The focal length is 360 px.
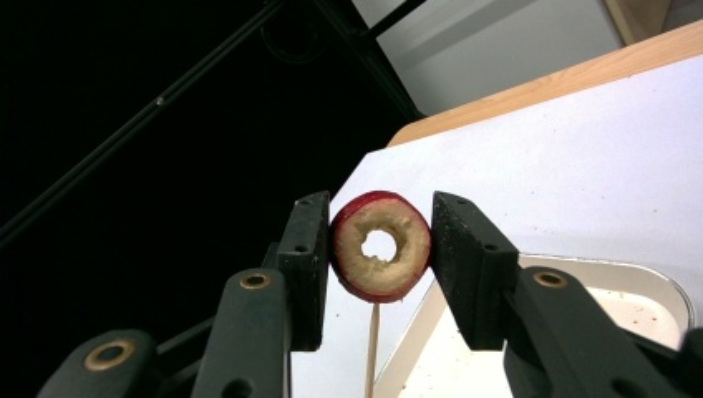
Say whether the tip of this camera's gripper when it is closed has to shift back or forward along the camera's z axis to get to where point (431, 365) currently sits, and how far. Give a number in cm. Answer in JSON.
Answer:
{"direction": "forward", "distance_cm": 13.2}

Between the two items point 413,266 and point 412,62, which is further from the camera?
point 412,62

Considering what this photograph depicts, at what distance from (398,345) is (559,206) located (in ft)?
0.517

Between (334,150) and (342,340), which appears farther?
(334,150)

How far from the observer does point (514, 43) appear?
4.675ft

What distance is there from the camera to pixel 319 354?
1.127ft

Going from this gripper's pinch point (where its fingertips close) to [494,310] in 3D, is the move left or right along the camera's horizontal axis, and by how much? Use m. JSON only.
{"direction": "right", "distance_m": 0.021}

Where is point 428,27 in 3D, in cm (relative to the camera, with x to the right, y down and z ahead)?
(34.3, -75.5, 158.1)

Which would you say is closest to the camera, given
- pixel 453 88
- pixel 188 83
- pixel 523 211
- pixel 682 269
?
pixel 682 269

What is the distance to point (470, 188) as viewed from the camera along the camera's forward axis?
1.200ft

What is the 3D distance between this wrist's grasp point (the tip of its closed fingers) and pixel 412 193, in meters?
0.336

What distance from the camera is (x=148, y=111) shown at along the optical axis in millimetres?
1043

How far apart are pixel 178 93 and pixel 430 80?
1.140 m

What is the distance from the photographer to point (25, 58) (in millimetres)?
899

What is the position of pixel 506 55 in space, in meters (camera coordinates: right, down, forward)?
(0.637, -0.585, 1.466)

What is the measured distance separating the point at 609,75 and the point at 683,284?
25.5 cm

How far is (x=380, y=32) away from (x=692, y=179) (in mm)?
1229

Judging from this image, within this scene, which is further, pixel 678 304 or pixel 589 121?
pixel 589 121

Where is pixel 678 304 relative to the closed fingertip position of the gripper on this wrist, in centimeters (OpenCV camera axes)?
(14.1, 4.2, 5.1)

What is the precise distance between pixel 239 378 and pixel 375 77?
1.448 m

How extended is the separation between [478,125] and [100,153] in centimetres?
99.9

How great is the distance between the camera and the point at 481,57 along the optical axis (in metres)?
1.528

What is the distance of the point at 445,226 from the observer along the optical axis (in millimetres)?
93

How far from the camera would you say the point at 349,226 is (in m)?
0.091

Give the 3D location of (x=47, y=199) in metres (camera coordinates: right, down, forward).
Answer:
(-0.782, 0.003, 0.921)

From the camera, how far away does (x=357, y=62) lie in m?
1.378

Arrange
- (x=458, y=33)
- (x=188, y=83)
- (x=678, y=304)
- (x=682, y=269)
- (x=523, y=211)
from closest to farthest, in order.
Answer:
1. (x=678, y=304)
2. (x=682, y=269)
3. (x=523, y=211)
4. (x=188, y=83)
5. (x=458, y=33)
